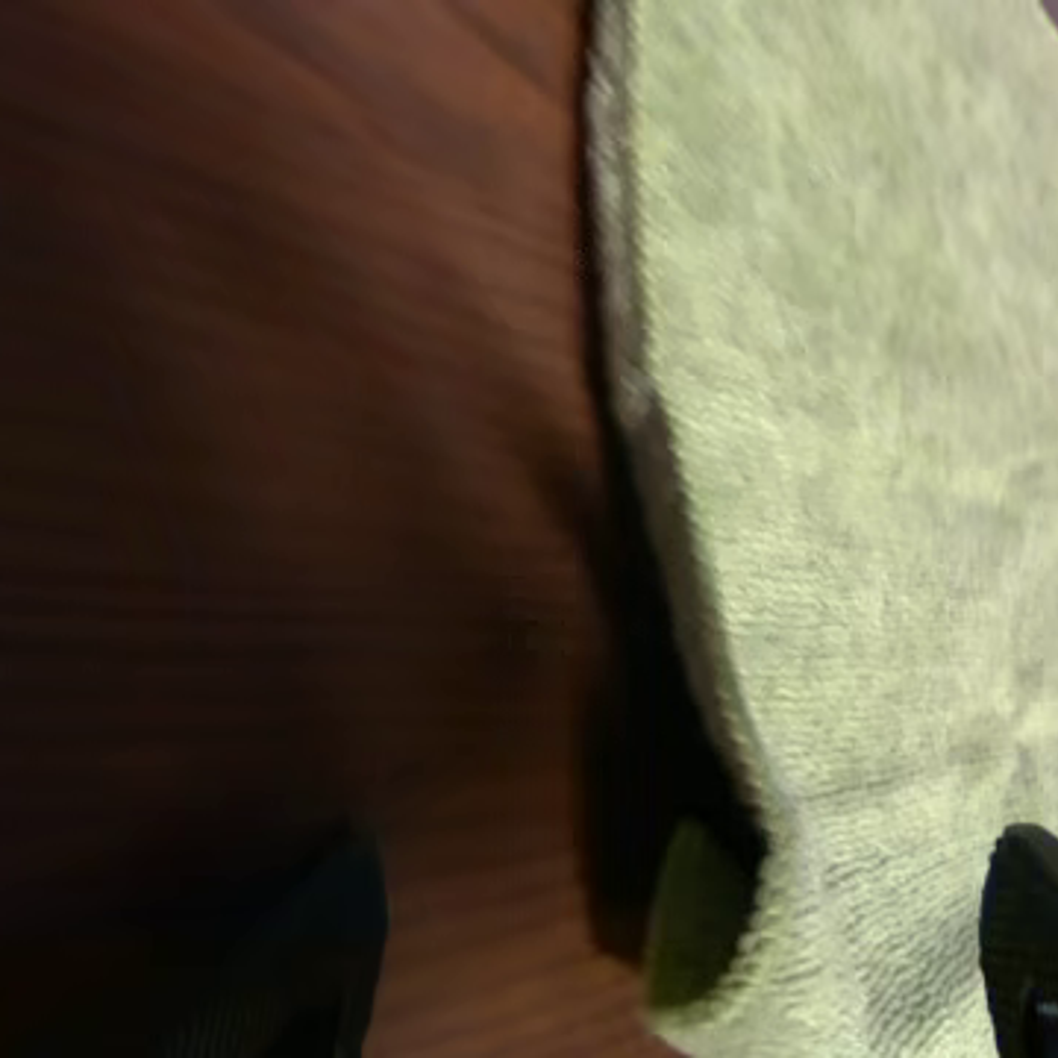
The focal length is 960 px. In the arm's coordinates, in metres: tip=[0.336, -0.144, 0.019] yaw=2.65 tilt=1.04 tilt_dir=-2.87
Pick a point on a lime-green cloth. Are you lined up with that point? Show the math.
Lime-green cloth: pixel (886, 180)
Going straight down, the gripper lands at: (471, 839)
Gap right in the picture ≈ 0.099 m
Gap up in the picture ≈ 0.130 m
Picture right, in the arm's axes = (cos(yaw), sin(yaw)) = (cos(2.65), sin(2.65)) = (-0.882, 0.472)
Picture up, in the arm's axes = (-sin(yaw), cos(yaw)) = (-0.472, -0.882)
Move = gap right × picture right + gap up × picture up = 0.099 × (-0.882, 0.472) + 0.130 × (-0.472, -0.882) = (-0.149, -0.068) m
Goal = tip + move = (0.336, -0.144) + (-0.149, -0.068) = (0.187, -0.212) m
Distance to move = √((-0.149)² + (-0.068)²) = 0.164 m
Lined up (within 0.02 m)? 0.164 ≥ 0.02, so no
